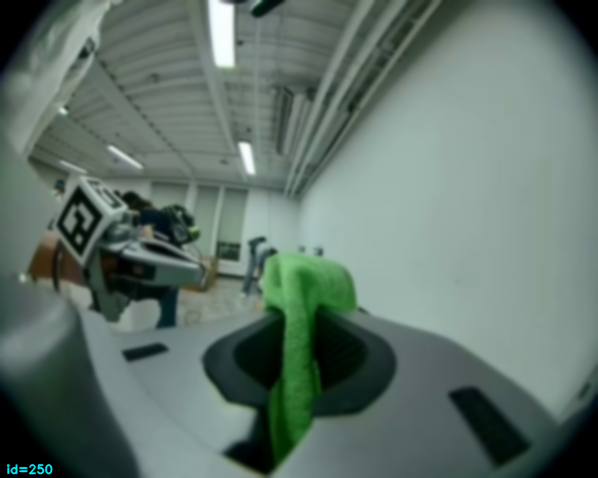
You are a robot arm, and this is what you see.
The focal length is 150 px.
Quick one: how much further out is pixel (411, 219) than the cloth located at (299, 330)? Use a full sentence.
How much farther pixel (411, 219) is than the cloth located at (299, 330) from the camera: 0.56 m.
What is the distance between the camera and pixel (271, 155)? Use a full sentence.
Pixel (271, 155) sits 2.65 m from the camera.
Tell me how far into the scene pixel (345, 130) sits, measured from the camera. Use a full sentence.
The depth of pixel (345, 130) is 1.37 m.
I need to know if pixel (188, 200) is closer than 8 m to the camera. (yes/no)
Yes.
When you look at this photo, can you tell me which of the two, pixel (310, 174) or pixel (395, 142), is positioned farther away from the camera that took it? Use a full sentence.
As for pixel (310, 174) and pixel (395, 142), the farther away is pixel (310, 174).
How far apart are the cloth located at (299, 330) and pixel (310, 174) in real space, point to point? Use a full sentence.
The direct distance between the cloth located at (299, 330) and pixel (310, 174) works out to 3.01 m.
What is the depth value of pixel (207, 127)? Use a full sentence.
The scene depth at pixel (207, 127) is 1.79 m.
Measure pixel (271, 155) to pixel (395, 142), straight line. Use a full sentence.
The 3D distance between pixel (271, 155) and pixel (395, 142) comes to 2.44 m.
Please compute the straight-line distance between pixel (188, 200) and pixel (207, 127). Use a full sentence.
As the crow flies, pixel (188, 200) to pixel (207, 127) is 2.41 m.
